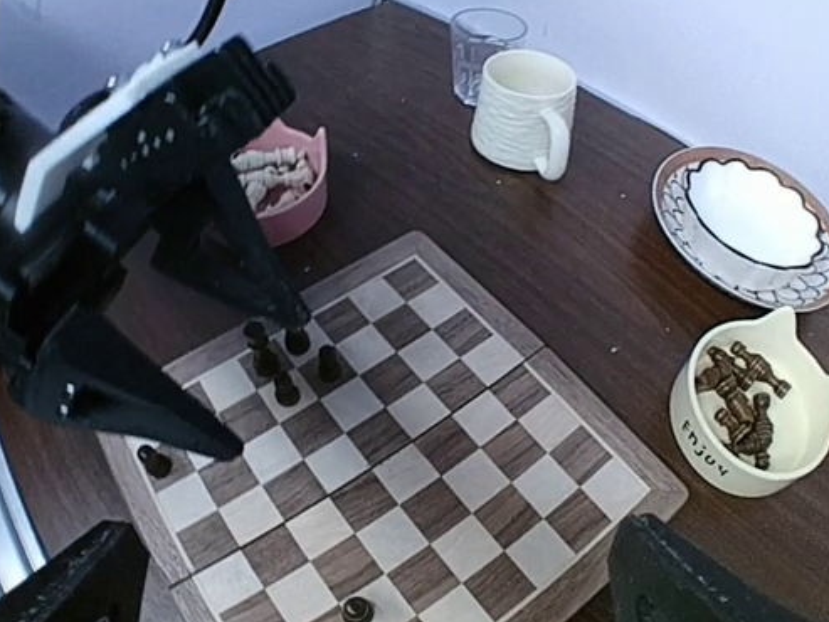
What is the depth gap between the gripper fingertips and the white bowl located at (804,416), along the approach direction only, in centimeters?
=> 19.1 centimeters
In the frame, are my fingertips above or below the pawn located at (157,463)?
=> below
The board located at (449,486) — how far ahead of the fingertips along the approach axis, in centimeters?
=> 17.2 centimeters
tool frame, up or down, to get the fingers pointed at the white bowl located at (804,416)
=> down
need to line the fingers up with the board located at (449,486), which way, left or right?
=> right
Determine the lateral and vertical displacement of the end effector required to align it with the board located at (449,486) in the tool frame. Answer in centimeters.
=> right: 4.5 centimeters, down: 16.4 centimeters
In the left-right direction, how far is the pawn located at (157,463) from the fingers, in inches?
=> left: 5.2 inches
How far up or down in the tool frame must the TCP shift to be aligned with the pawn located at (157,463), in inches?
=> down: 6.2 inches
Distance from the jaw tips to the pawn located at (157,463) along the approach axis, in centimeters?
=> 17.7 centimeters
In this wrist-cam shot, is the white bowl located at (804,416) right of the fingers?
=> yep
